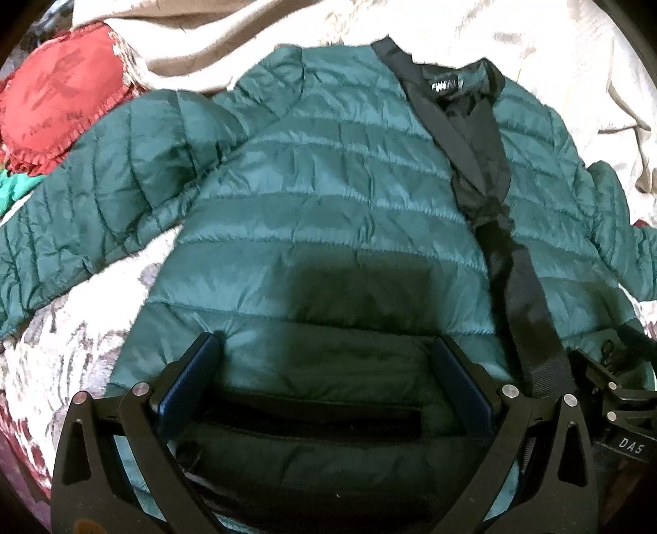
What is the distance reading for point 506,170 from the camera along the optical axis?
7.81 inches

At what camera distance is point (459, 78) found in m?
0.205

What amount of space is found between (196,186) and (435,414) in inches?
8.74

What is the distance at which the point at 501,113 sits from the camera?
0.662 feet

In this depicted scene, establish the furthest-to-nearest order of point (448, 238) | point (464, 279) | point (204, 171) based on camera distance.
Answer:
point (204, 171) → point (448, 238) → point (464, 279)

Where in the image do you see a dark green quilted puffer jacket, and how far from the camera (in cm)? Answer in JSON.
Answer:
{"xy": [328, 192], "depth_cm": 17.1}

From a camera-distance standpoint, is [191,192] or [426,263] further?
[191,192]

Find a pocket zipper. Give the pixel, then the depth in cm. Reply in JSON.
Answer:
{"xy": [311, 427], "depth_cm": 8.5}

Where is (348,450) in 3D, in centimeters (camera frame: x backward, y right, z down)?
(-7.8, 0.9, 6.9)

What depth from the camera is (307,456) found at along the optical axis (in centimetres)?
7.7

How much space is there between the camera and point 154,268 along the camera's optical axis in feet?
0.504

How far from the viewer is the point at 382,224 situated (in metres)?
0.158

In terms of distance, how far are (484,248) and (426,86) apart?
0.630 feet

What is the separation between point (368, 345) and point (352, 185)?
116 mm

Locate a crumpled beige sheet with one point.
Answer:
(513, 37)

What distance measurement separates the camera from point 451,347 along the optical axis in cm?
9.4

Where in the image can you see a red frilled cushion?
(61, 102)

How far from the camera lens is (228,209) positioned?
159 millimetres

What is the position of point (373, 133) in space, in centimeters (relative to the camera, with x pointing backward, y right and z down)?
(-20.5, 4.4, -12.4)

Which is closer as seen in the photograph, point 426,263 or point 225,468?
point 225,468

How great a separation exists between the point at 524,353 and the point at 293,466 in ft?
0.379
